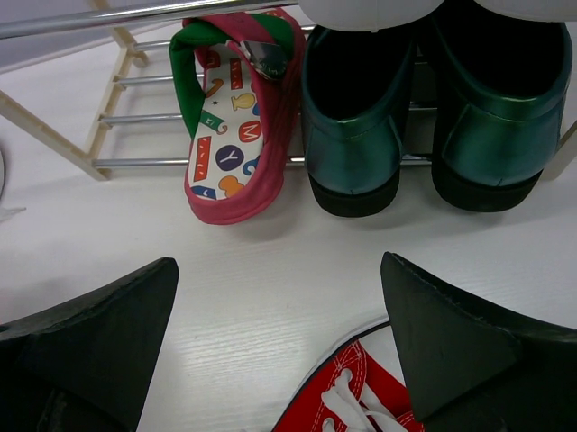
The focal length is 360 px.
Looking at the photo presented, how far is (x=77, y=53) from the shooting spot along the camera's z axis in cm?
51.5

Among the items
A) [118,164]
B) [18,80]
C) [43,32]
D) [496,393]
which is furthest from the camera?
[18,80]

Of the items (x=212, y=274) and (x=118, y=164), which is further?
(x=118, y=164)

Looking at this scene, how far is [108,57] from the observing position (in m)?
0.497

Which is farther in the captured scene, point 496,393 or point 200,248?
point 200,248

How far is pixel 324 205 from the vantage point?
0.293 metres

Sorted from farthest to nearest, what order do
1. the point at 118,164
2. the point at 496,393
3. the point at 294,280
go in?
1. the point at 118,164
2. the point at 294,280
3. the point at 496,393

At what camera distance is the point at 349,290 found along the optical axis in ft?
0.991

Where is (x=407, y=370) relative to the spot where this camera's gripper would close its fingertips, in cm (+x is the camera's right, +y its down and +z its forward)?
(4.4, 3.1, -3.1)

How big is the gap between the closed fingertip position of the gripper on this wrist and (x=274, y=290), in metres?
0.172

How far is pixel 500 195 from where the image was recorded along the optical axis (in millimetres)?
249

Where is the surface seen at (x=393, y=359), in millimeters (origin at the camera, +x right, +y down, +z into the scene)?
(69, 94, 235)

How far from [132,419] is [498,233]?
29.4 cm

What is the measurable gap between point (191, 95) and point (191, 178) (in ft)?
0.254

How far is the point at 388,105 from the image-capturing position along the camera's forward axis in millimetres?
215

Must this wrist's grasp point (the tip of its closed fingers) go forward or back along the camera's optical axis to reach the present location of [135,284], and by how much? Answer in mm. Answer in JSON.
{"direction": "back", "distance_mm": 38}

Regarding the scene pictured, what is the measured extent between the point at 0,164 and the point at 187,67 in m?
0.311

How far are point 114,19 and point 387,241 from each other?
0.254 metres

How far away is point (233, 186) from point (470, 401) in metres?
0.233

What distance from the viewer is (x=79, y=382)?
8.2 cm

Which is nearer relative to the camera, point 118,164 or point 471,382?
point 471,382

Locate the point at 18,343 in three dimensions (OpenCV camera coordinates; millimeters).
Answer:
(-50, 23, 65)

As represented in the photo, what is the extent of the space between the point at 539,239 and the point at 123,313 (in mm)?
311

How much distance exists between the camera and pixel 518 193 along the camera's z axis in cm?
24.9

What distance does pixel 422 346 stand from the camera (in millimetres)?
105

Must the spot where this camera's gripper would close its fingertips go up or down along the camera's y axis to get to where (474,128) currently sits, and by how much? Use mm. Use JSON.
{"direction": "up", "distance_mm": 75}

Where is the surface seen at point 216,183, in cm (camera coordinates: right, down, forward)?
(-5.9, -2.9, 28.9)
